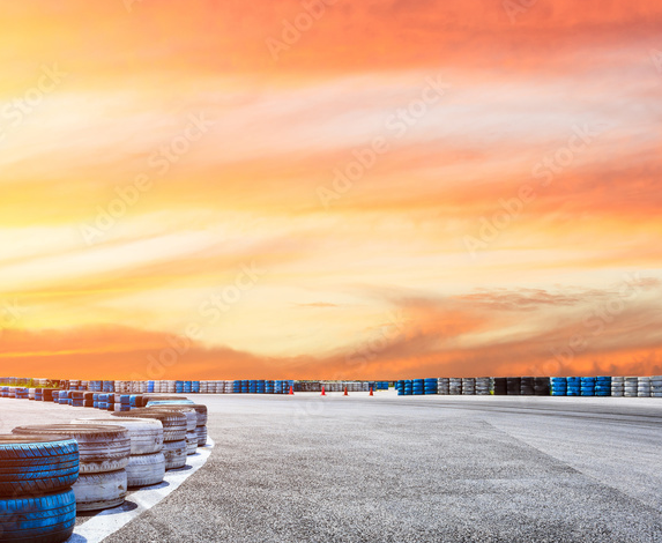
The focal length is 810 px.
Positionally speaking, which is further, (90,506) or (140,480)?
(140,480)

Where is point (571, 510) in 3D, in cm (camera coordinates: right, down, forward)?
(264, 265, 925)

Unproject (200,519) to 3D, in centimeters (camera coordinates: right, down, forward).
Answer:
(-134, 255, 820)

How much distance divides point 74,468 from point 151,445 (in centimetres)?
359

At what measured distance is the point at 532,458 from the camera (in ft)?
47.8

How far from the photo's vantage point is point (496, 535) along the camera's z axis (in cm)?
772

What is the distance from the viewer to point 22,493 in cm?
658

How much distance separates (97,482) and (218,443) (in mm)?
8653

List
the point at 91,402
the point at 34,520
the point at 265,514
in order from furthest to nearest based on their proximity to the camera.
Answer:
the point at 91,402 > the point at 265,514 > the point at 34,520

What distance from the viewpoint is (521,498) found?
32.7ft

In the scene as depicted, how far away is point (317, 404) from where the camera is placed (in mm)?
41489

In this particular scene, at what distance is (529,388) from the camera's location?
57.4 meters

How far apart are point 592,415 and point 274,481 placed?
21.5 meters

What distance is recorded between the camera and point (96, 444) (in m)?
8.60

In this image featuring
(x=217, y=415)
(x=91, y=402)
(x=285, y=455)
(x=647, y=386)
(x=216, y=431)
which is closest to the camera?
(x=285, y=455)

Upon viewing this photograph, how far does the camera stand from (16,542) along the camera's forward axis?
655cm

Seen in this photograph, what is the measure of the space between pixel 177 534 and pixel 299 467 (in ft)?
18.5

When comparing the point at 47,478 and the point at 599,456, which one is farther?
the point at 599,456

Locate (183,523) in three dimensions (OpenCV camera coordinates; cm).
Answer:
(-147, 252, 793)

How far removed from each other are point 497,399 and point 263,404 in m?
16.8

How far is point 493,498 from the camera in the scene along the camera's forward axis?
9912mm

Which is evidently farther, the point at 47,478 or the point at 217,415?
the point at 217,415

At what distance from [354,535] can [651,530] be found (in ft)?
9.66
